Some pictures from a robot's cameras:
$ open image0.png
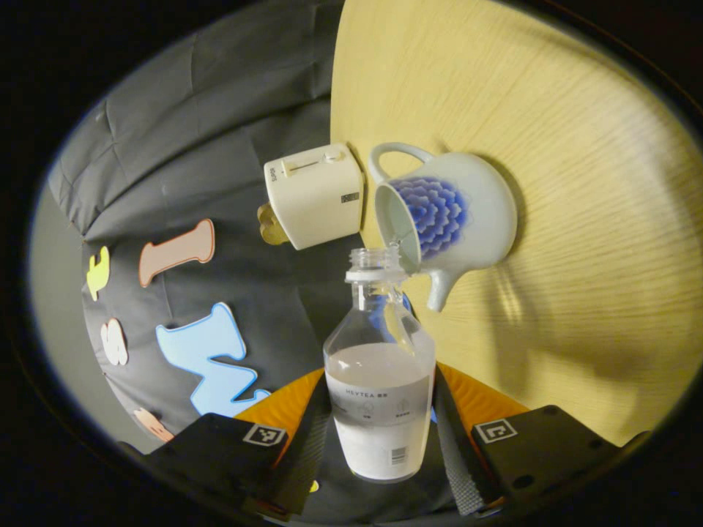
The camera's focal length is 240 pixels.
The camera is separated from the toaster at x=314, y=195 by three hundred sixty-one millimetres.
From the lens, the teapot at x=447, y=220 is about one hundred five millimetres away.
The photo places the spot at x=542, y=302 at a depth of one hundred thirteen millimetres.
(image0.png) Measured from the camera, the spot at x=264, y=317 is five hundred fourteen millimetres away.
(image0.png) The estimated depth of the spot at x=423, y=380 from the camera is ninety-eight millimetres.
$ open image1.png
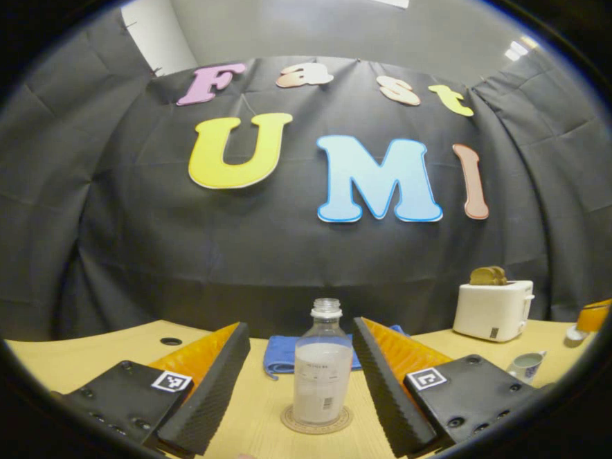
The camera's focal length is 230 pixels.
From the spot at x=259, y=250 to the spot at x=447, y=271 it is five hundred sixty-one millimetres.
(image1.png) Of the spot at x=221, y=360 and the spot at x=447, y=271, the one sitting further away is the spot at x=447, y=271.
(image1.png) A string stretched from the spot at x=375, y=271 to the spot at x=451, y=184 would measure four hundred thirty-one millimetres.
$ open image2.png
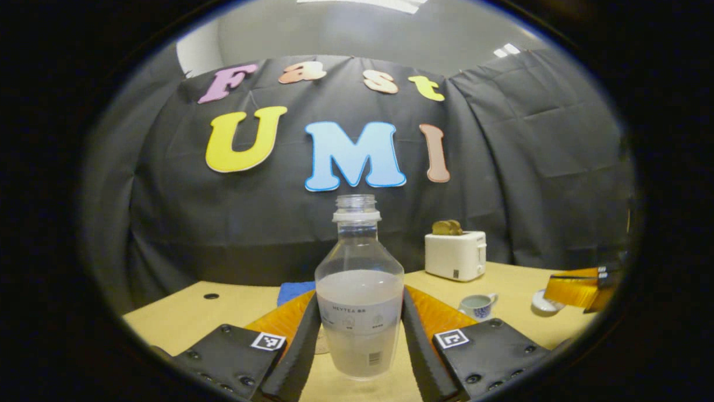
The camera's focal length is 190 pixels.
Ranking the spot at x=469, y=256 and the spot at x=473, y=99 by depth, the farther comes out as the spot at x=473, y=99.
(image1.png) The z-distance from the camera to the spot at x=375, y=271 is five hundred fifty-five millimetres.
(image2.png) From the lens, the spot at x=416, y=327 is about seventy-seven millimetres away.
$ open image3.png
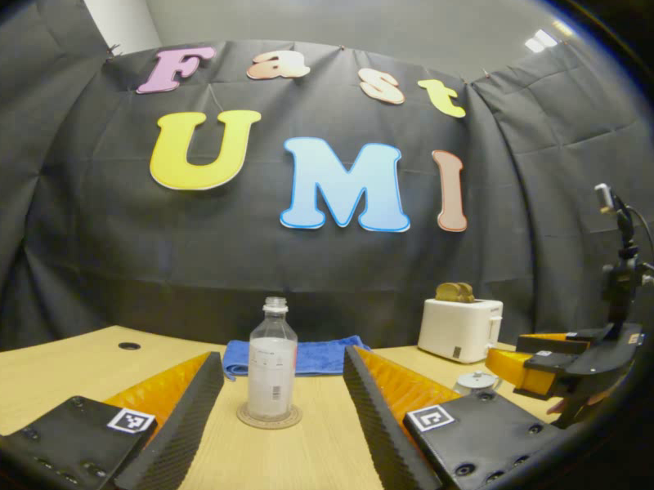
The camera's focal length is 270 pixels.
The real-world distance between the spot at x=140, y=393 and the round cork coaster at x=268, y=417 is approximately two hundred ninety-five millimetres.
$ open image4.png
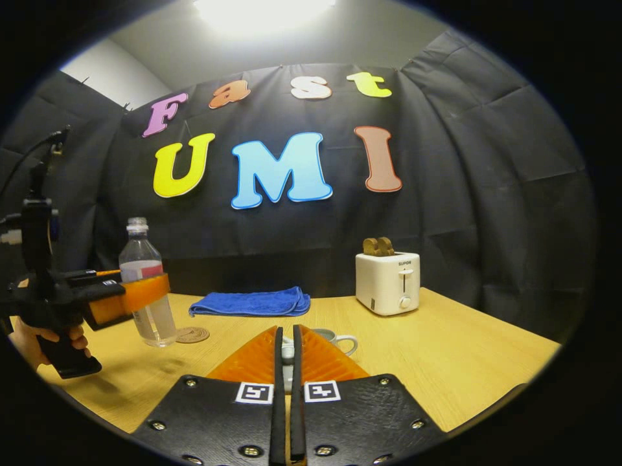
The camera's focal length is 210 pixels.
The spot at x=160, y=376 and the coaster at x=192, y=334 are one hundred seventy millimetres apart.
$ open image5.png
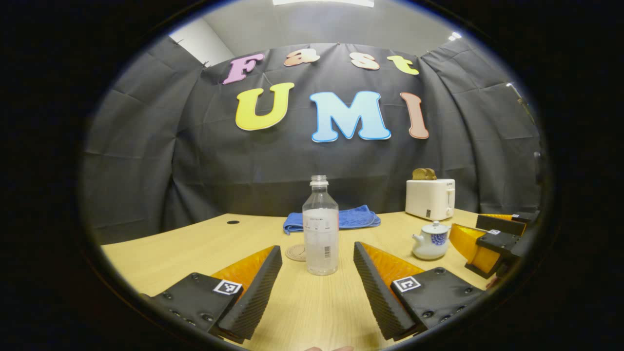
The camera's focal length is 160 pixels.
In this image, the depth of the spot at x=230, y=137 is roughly seven hundred seventeen millimetres.
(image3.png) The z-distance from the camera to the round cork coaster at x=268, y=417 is two hundred eighty-six millimetres.
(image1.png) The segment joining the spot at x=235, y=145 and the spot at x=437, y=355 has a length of seven hundred forty millimetres.
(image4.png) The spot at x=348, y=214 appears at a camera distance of seven hundred four millimetres.
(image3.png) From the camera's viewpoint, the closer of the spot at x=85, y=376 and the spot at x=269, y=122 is the spot at x=85, y=376.
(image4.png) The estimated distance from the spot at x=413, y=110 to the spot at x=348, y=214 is six hundred ninety-five millimetres.
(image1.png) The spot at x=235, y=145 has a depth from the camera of six hundred forty-one millimetres.
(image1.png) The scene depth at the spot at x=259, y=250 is five hundred sixty-five millimetres.
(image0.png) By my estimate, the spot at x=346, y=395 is ninety-nine millimetres from the camera.
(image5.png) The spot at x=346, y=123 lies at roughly six hundred seventy-seven millimetres from the camera.
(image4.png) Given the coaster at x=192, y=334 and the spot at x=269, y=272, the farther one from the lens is the spot at x=269, y=272.
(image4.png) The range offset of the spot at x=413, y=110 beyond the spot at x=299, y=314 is two hundred seven millimetres.
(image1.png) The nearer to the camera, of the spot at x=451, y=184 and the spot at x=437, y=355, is the spot at x=437, y=355.
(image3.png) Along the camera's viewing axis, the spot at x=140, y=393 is seventy-three millimetres out.
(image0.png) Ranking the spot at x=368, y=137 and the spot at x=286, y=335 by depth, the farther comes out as the spot at x=286, y=335.
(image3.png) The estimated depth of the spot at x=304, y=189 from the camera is seven hundred two millimetres.
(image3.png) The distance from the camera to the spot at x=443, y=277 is seven hundred ninety-three millimetres.
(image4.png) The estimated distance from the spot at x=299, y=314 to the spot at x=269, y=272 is two hundred twenty-four millimetres.
